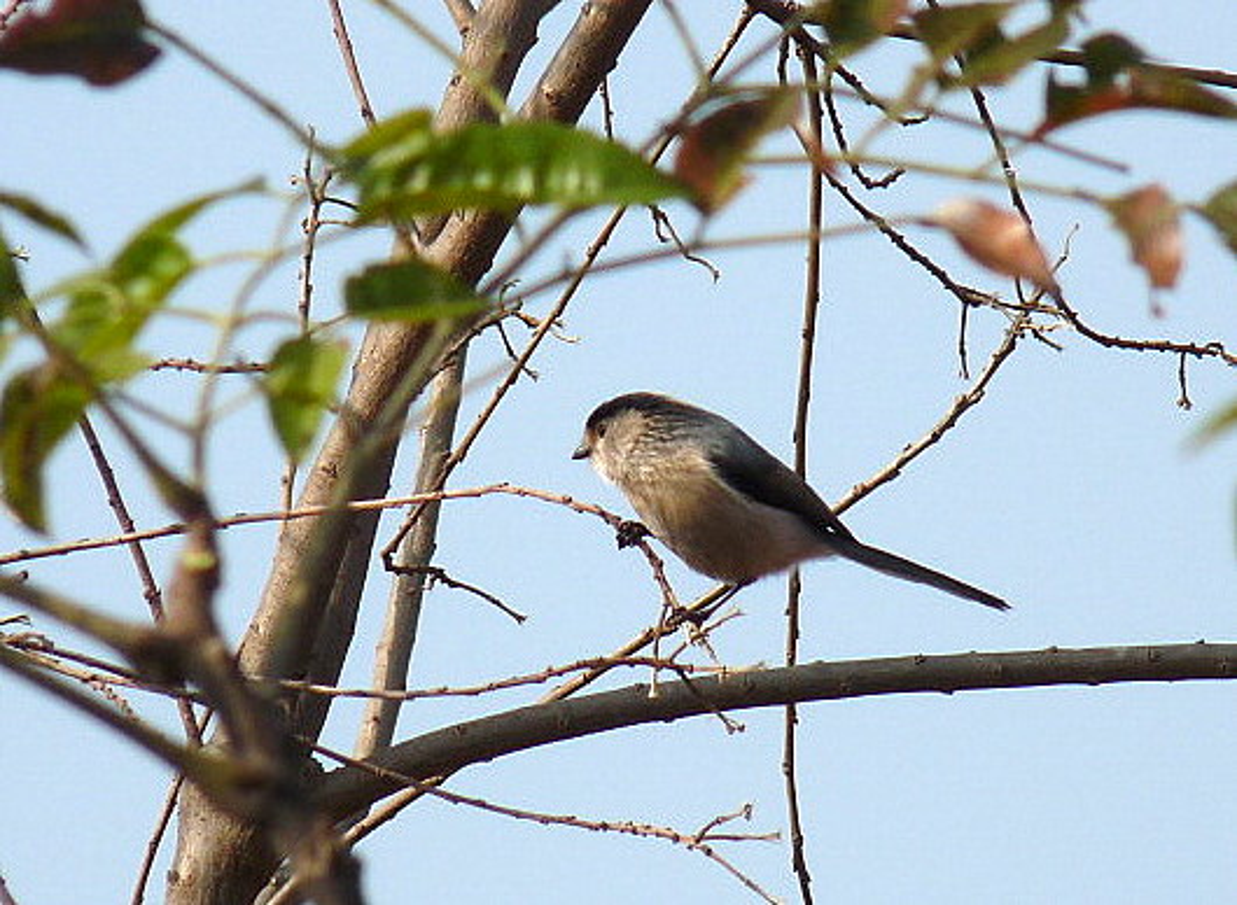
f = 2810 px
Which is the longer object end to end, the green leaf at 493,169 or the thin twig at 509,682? thin twig
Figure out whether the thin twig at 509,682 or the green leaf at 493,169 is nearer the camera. green leaf
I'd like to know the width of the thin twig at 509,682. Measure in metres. 0.003
